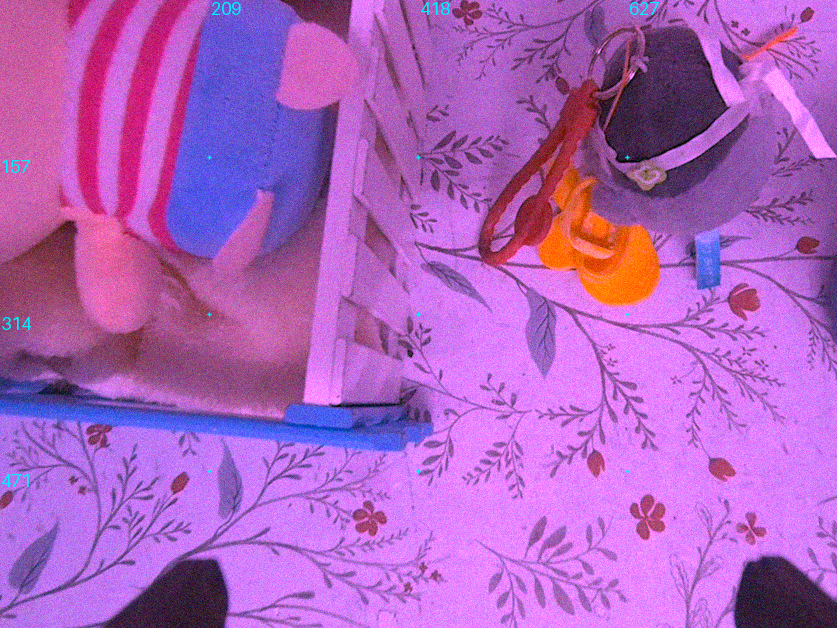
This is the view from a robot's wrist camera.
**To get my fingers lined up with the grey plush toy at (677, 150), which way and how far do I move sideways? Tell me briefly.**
2.6 in to the right, more or less.

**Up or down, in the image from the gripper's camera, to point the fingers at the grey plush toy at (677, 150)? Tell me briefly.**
Go up.

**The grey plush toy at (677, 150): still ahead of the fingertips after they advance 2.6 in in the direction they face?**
Yes.

